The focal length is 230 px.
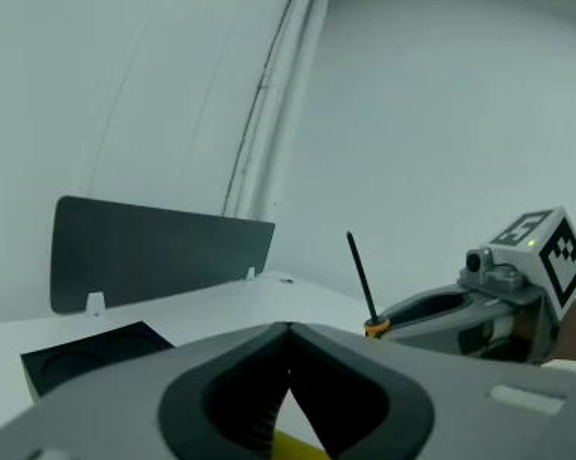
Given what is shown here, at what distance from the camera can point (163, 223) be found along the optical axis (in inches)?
19.88

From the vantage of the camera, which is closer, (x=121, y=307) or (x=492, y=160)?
(x=121, y=307)

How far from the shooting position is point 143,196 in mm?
558

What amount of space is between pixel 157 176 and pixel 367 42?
126.9 centimetres

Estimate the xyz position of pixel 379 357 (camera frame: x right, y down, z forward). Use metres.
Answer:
(0.029, 0.041, 0.066)

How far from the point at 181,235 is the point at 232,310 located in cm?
26.2

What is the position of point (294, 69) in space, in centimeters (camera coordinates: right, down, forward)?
(3.2, -83.1, 101.5)

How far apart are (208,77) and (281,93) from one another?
47.7cm

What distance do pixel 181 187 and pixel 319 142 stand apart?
72.4cm

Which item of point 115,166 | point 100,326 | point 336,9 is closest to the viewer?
point 100,326

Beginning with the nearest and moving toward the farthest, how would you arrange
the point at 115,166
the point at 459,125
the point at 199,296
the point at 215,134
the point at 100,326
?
the point at 100,326 < the point at 115,166 < the point at 199,296 < the point at 215,134 < the point at 459,125

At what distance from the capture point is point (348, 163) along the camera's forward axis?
1.04m

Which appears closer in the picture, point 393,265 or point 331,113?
point 393,265

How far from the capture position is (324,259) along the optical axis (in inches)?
42.82

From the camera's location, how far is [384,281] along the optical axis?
97.6cm

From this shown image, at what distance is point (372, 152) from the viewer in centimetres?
99.3

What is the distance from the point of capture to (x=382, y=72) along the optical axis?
0.96m

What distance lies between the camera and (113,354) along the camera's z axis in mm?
250

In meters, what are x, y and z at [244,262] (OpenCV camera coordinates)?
(-0.170, 0.128, 0.878)

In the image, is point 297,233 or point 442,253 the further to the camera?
point 297,233

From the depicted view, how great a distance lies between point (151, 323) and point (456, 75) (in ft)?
5.03

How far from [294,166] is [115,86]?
870mm

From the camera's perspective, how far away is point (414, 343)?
0.462 ft
